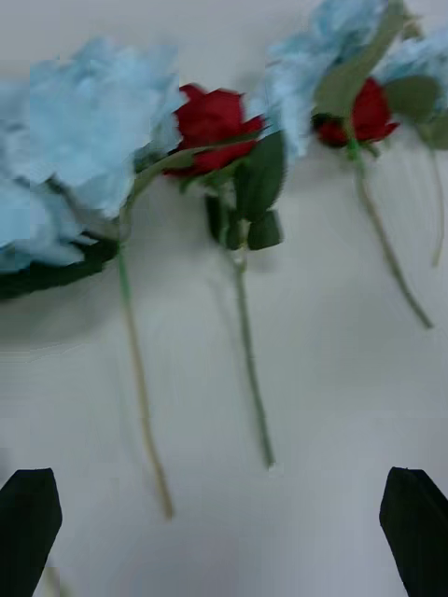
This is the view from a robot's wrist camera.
the red rose at pixel column 213, row 122 camera range (mm)	275
the point at column 266, row 571 observed depth (mm)	295
which farther the point at column 399, row 114 vs the point at column 188, row 7	point at column 399, row 114
the point at column 431, row 53/the point at column 317, row 580 farther from lens	point at column 431, row 53
